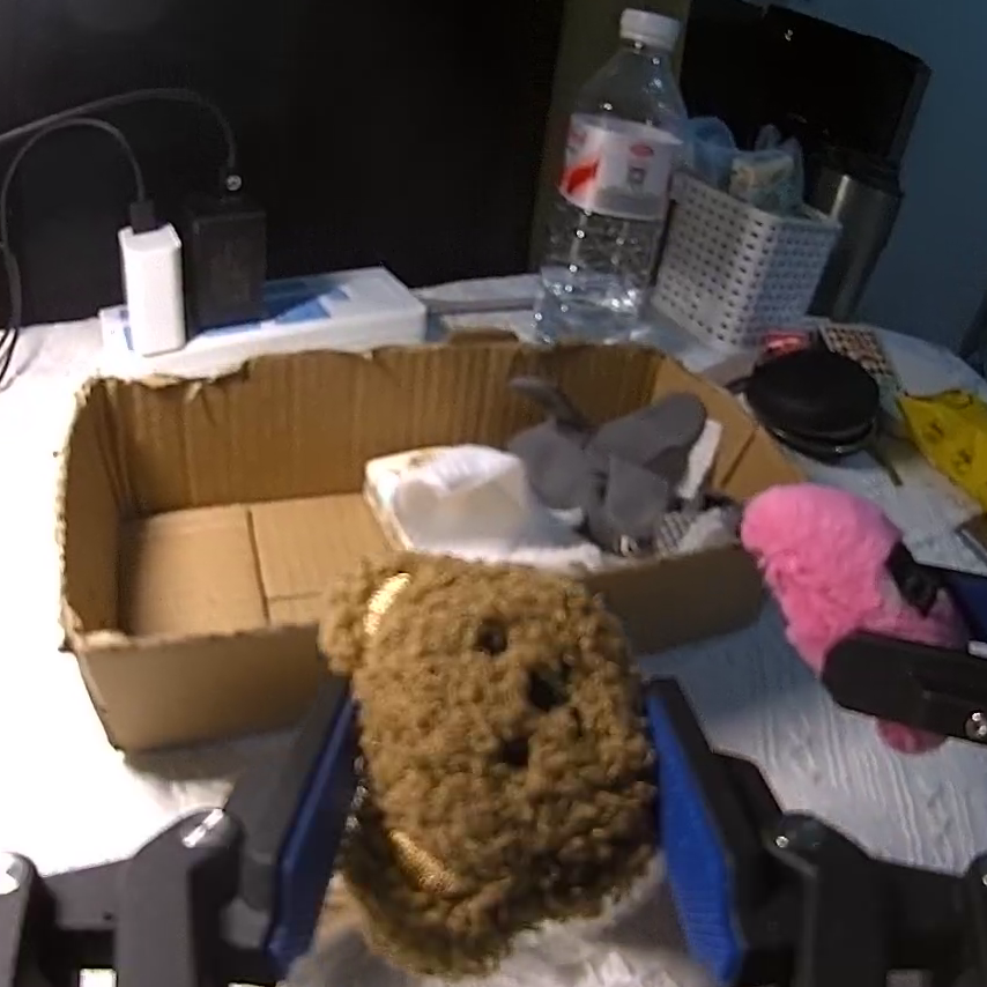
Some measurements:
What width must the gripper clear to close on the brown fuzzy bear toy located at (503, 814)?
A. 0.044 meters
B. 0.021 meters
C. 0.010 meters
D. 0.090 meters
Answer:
A
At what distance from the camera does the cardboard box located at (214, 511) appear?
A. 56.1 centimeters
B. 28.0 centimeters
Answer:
B
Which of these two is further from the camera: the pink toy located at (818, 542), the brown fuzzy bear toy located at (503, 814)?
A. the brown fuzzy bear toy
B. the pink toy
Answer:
B
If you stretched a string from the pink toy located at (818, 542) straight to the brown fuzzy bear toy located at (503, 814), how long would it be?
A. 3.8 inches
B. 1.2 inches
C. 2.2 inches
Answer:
A
